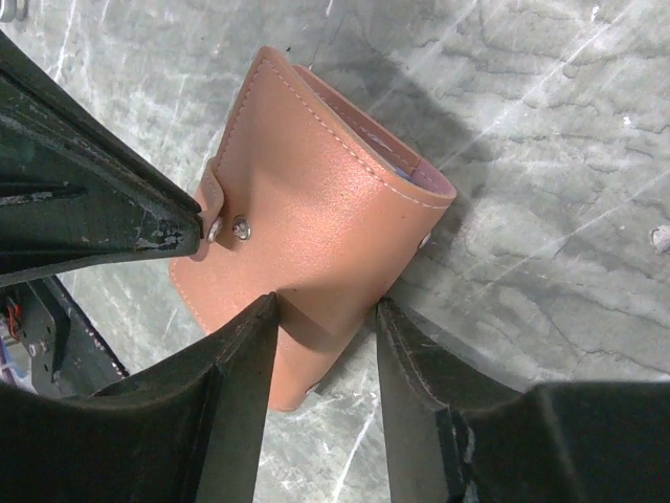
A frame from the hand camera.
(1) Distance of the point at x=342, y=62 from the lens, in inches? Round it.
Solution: approximately 6 inches
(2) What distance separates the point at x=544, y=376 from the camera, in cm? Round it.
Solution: approximately 12 centimetres
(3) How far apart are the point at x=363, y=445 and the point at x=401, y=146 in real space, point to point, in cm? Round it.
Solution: approximately 11 centimetres
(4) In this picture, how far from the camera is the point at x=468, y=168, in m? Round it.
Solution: approximately 0.13 metres
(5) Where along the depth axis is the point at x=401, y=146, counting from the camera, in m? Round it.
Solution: approximately 0.13 metres
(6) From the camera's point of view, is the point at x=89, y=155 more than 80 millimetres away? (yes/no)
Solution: yes
